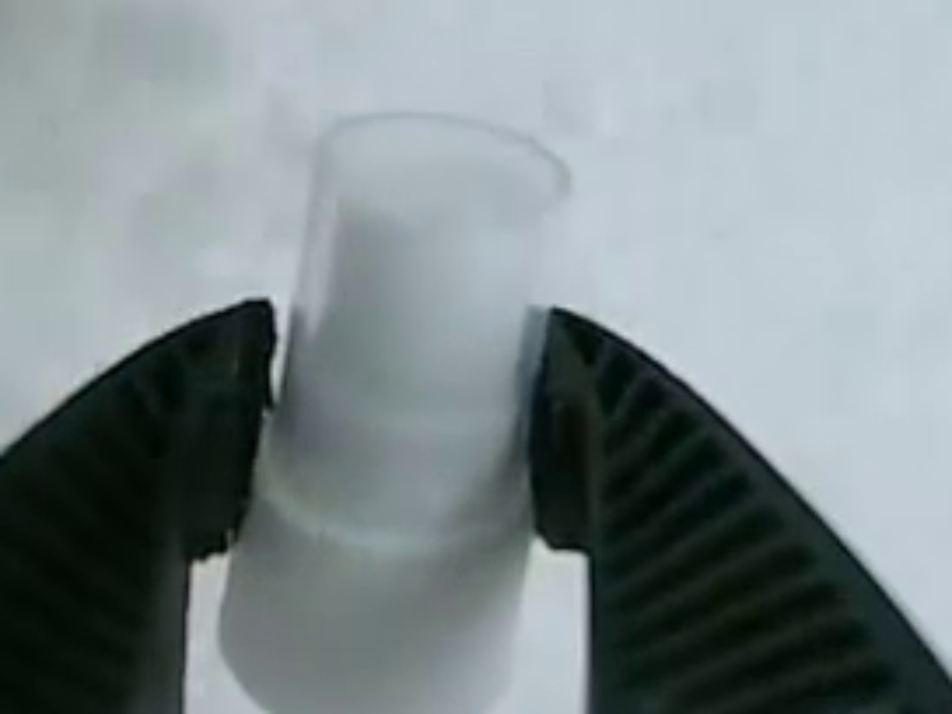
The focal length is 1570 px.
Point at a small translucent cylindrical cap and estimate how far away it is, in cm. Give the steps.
Location: (386, 533)
Edge pixels: (277, 408), (518, 451)
Size in the image = √((518 - 277)² + (451 - 408)²) = 245 px
Real size ≈ 2.1 cm
Distance from the camera = focal length × real size / size in the image = 1570 × 2.1 / 245 = 13.5 cm
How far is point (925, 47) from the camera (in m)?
0.211
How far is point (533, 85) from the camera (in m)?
0.204
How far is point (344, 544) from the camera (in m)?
0.133
